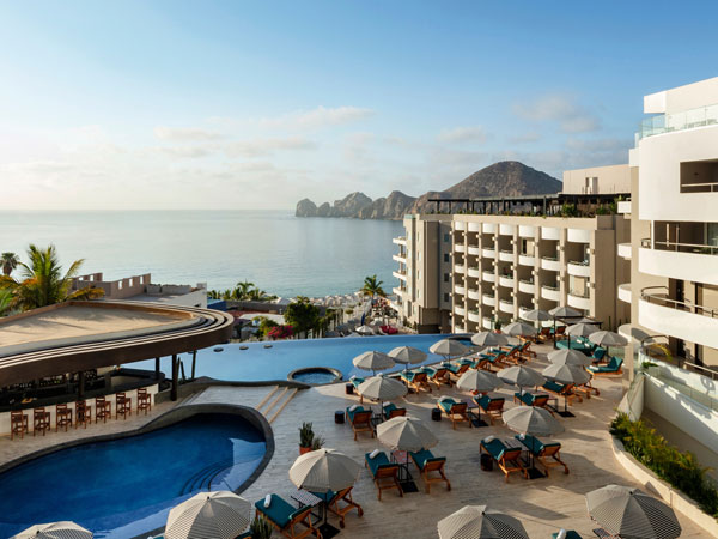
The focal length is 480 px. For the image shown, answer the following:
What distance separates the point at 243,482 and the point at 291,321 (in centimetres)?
2779

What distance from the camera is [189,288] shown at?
4209 cm

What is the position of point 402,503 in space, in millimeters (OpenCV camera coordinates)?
(1114, 5968, 12359)

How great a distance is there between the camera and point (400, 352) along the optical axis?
2195cm

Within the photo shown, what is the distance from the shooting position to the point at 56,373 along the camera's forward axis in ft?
52.7

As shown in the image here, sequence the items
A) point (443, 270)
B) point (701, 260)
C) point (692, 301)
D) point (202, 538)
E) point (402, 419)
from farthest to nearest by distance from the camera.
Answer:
1. point (443, 270)
2. point (692, 301)
3. point (701, 260)
4. point (402, 419)
5. point (202, 538)

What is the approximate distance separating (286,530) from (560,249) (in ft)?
104

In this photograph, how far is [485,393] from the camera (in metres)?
20.5

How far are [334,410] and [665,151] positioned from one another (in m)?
15.8

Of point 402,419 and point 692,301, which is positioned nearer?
point 402,419

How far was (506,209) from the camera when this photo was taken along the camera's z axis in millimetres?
52312

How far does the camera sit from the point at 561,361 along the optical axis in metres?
19.2

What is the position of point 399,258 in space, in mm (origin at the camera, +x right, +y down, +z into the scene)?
(4960, -1407, 59938)

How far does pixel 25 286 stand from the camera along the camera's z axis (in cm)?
2461

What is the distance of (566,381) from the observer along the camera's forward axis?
17.7 metres

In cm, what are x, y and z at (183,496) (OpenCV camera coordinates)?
(-513, 663, 1416)

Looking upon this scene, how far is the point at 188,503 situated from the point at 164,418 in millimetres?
10289

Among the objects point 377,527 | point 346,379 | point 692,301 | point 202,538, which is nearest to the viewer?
point 202,538

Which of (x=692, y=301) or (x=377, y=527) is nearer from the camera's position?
(x=377, y=527)

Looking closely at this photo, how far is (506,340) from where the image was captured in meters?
24.7

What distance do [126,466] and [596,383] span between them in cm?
1936

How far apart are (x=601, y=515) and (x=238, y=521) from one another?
7.21 metres

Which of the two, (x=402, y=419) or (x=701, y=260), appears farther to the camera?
(x=701, y=260)
